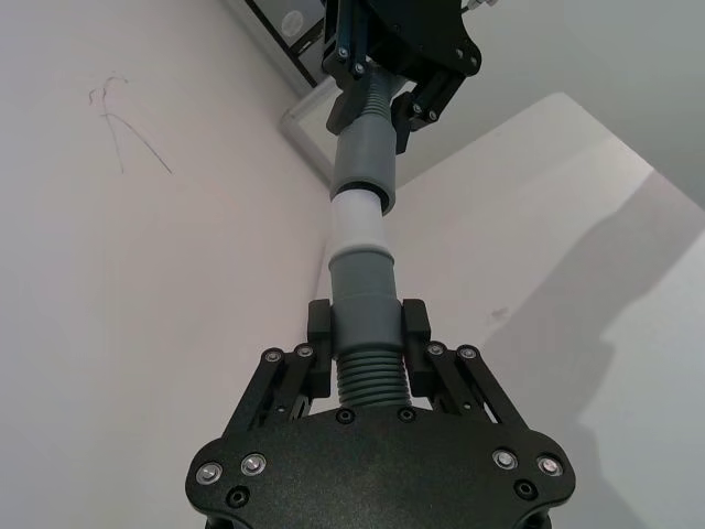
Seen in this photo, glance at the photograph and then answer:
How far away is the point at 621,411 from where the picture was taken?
1.099 feet

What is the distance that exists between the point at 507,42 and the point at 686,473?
69.9cm

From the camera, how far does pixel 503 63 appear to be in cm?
75.9

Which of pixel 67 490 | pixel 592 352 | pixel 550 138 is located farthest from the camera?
pixel 550 138

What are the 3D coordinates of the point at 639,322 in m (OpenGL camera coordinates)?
(0.263, -0.051, -0.392)

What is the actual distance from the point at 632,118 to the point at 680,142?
0.095 m

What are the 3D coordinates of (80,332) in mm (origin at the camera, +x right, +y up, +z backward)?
(-224, -55, -356)

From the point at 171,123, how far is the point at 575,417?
21.95 inches

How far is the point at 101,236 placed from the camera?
407 millimetres

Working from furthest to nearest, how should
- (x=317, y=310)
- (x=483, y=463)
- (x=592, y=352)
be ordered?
(x=592, y=352) > (x=317, y=310) > (x=483, y=463)

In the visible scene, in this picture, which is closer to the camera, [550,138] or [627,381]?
[627,381]

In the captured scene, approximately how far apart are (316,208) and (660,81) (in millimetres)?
632

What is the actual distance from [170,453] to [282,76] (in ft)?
2.705

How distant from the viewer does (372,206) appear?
0.625 feet

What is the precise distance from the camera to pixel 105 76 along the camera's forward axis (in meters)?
0.489

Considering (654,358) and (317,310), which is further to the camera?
(654,358)

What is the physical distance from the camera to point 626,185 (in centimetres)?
52.3

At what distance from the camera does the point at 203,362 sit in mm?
459

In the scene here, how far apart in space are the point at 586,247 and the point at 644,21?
1.522ft

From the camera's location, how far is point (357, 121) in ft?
0.708

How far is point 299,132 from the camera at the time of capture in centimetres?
84.1

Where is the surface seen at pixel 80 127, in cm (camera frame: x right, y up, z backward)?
(-27.3, 14.0, -43.3)

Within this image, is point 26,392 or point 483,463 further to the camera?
point 26,392
